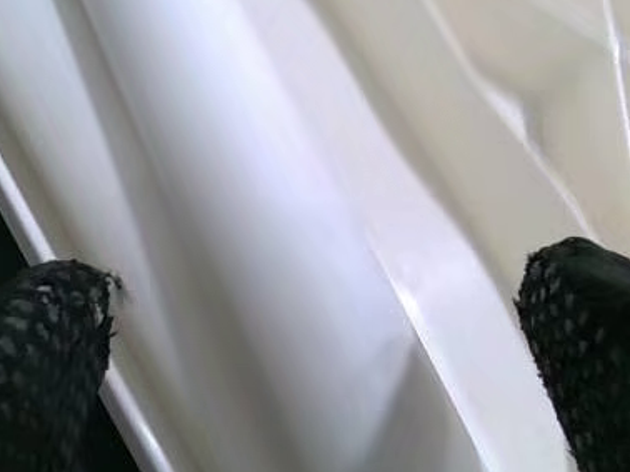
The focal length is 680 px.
Question: distance from camera to the point at (19, 107) in meters? Digits only.
Answer: 0.127

Question: What's the as-the-crow-flies distance from the point at (595, 367) to the point at (309, 299) in meters? Digits only.
Answer: 0.041

Question: Please report the distance between the lens and the point at (209, 346). In meters, please. Digits only.
Answer: 0.108

Question: Which has more distance from the camera: the point at (269, 256) or the point at (60, 442)?
Answer: point at (269, 256)

Question: Give the depth of the point at (309, 299) relative to the camera. In meters, please. Digits only.
Answer: 0.103

